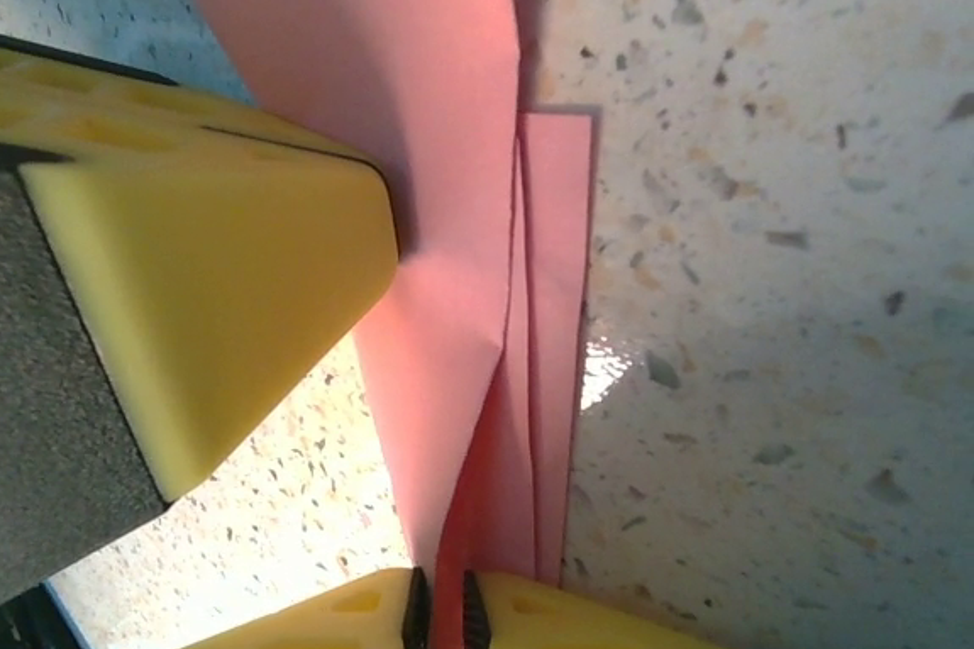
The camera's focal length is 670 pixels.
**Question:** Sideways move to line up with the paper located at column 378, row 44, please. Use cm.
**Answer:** left 0.8 centimeters

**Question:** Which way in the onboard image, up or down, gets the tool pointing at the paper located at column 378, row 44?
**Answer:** up

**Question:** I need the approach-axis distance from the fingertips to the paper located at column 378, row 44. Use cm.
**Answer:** 1.8 centimeters

